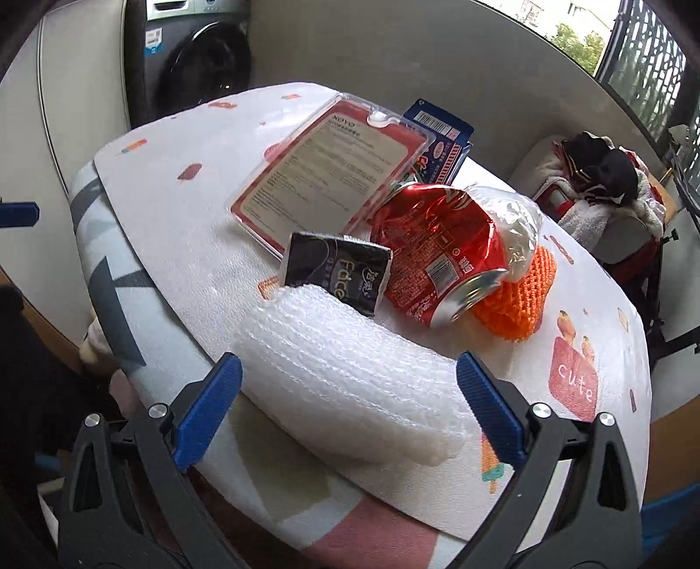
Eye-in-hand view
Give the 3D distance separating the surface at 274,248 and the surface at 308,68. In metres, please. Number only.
1.102
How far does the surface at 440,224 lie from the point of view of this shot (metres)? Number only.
0.186
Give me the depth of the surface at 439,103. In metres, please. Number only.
0.903
